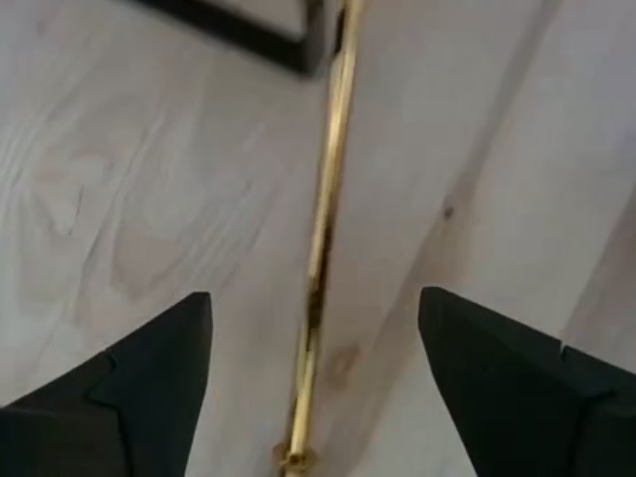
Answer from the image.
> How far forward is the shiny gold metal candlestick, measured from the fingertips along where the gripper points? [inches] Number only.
0.4
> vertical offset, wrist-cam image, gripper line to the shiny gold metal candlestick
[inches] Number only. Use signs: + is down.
2.3
